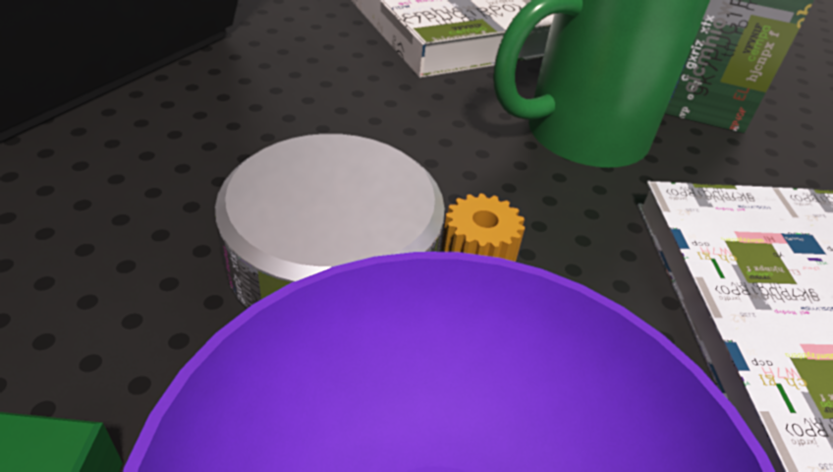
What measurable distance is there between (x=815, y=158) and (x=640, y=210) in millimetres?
126

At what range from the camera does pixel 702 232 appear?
267mm

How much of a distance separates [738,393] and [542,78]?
0.18 meters

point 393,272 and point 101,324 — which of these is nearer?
point 393,272

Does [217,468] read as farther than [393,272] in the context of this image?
No

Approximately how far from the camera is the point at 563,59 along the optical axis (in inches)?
11.79

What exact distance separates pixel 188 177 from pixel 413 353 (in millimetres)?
150

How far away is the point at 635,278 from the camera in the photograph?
10.42 inches

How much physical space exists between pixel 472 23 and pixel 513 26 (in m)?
0.12

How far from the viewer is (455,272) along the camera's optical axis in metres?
0.19

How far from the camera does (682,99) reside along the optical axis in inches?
14.03

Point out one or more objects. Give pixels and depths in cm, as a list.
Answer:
- mug [599,74]: 29.0 cm
- can [321,210]: 22.7 cm

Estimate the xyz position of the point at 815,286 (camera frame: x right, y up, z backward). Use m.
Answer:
(0.158, -0.020, -0.249)

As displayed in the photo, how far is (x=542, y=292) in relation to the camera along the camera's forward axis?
191 mm

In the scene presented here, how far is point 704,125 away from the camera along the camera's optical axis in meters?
0.36

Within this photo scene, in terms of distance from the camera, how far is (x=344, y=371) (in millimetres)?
195

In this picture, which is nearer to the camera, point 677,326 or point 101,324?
point 101,324

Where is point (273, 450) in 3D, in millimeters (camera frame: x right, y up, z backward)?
(-41, -61, -178)
